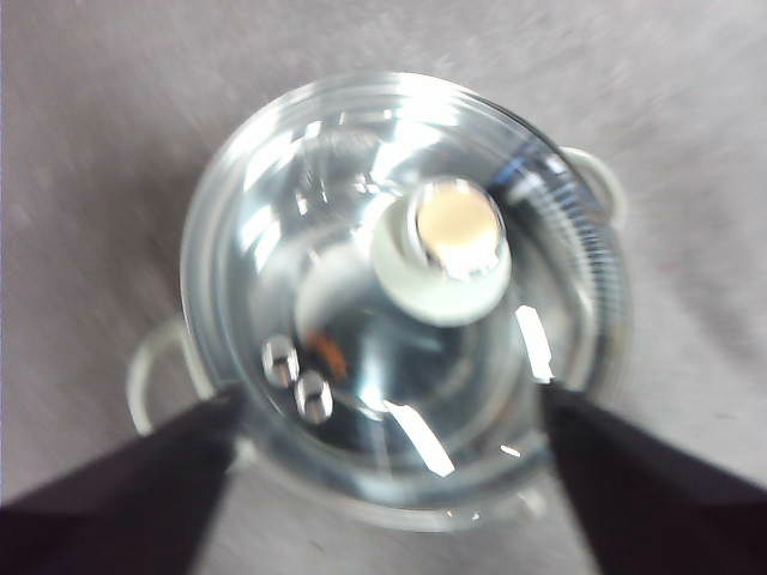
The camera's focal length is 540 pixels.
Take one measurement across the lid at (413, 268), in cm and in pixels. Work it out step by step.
Physical size ≈ 24.3 cm
Opposite edges: (267, 462), (524, 122)
Size in the image = √((524 − 267)² + (462 − 122)²) = 426 px
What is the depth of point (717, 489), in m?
0.08
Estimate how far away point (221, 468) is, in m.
0.11
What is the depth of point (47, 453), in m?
0.35
